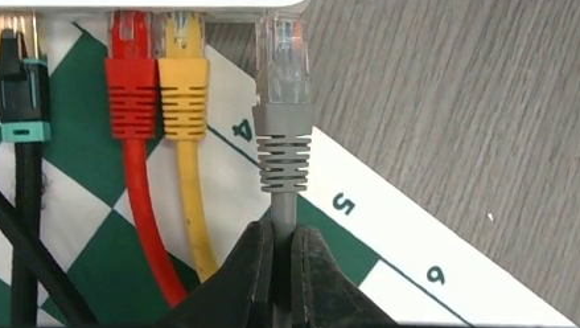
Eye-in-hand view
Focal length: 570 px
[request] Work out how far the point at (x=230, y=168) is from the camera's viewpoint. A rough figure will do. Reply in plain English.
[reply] Looks like 0.17m.
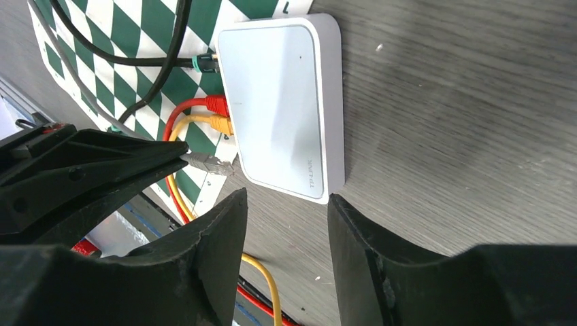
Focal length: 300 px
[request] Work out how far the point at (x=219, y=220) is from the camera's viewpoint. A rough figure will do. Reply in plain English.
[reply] Looks like 0.10m.
